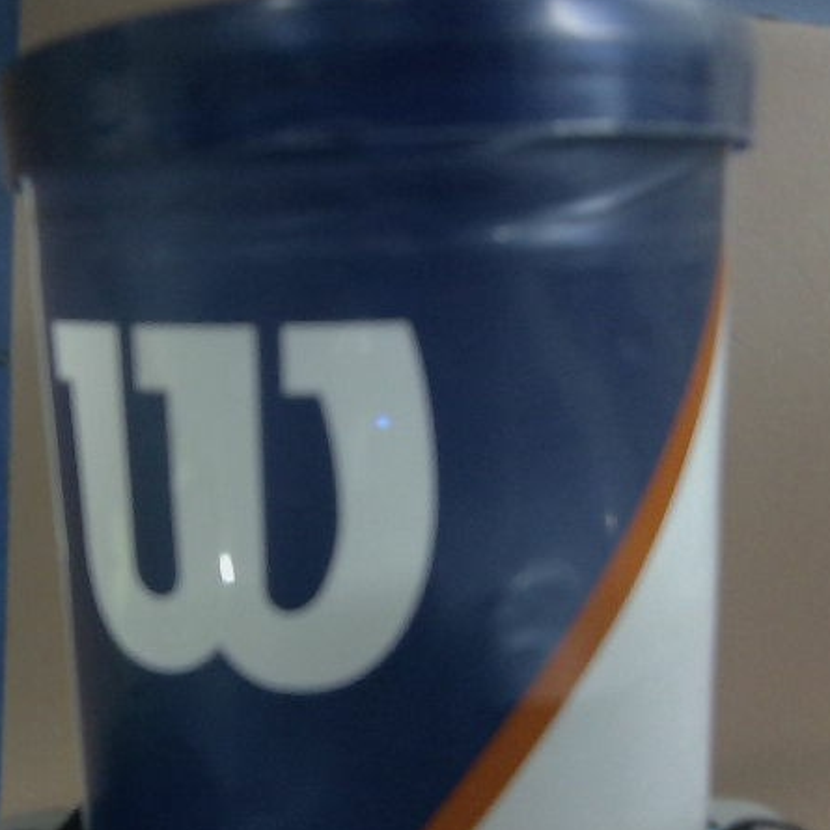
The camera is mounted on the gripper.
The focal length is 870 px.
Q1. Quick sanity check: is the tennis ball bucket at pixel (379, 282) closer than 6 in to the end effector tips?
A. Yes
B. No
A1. A. Yes

